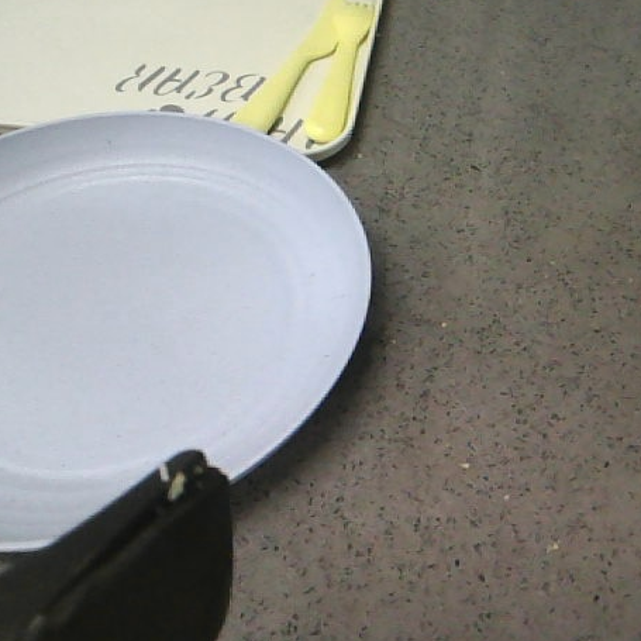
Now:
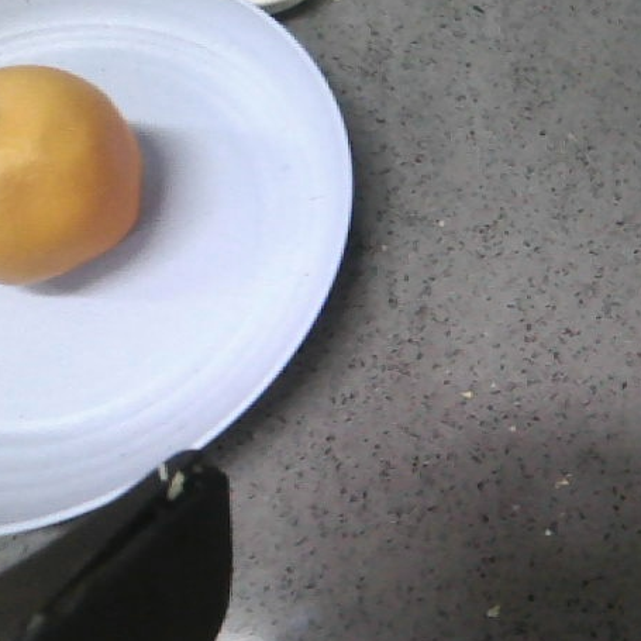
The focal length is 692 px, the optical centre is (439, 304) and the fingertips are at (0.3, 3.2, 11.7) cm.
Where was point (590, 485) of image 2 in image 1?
[579, 551]
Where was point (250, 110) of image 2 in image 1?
[285, 230]
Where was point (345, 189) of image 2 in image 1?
[365, 287]
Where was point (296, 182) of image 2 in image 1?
[321, 286]
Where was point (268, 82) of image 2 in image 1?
[303, 208]
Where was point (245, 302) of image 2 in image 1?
[271, 378]
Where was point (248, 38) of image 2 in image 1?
[288, 176]
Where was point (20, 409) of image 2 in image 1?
[62, 459]
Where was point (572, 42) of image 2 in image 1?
[552, 195]
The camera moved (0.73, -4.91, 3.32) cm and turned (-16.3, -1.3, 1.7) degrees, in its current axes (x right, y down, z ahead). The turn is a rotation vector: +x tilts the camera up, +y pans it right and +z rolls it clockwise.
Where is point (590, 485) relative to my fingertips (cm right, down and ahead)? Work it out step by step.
In image 1: (579, 551)
Lens distortion: small
Without the rotation = (579, 551) rotated by (16.3, 1.3, -1.7) degrees = (591, 341)
Shift in y = 341 − 485 = -144 px
Pixels from centre = 341 − 304 = 37 px
Depth = (focal length × move down − pixels from centre × move ahead) / shift = (692 × (-4.91) − 37 × 3.32) / (-144) = (-3397.72 − 122.84) / (-144) = -3520.56 / (-144) = 24.4 cm
Right of the camera = (x − centre x) × depth / focal length = (590 − 439) × 24.4 / 692 = 5.3 cm
Down from the camera = (y − centre y) × depth / focal length = (485 − 304) × 24.4 / 692 = 6.4 cm
Offset = (right, down, depth) − fingertips = (5.3, 6.4, 24.4) − (0.3, 3.2, 11.7) = (5.0, 3.2, 12.7) cm
Would the fingertips close on that exact spot? no
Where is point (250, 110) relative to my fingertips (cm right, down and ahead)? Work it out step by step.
In image 1: (285, 230)
Lens distortion: small
Without the rotation = (285, 230) rotated by (16.3, 1.3, -1.7) degrees = (285, 25)
Shift in y = 25 − 110 = -85 px
Pixels from centre = 25 − 304 = -279 px
Depth = (focal length × move down − pixels from centre × move ahead) / shift = (692 × (-4.91) − (-279) × 3.32) / (-85) = (-3397.72 − (-926.28)) / (-85) = -2471.44 / (-85) = 29.1 cm
Right of the camera = (x − centre x) × depth / focal length = (250 − 439) × 29.1 / 692 = -7.9 cm
Down from the camera = (y − centre y) × depth / focal length = (110 − 304) × 29.1 / 692 = -8.2 cm
Offset = (right, down, depth) − fingertips = (-7.9, -8.2, 29.1) − (0.3, 3.2, 11.7) = (-8.2, -11.4, 17.4) cm
Would the fingertips close on that exact spot? no
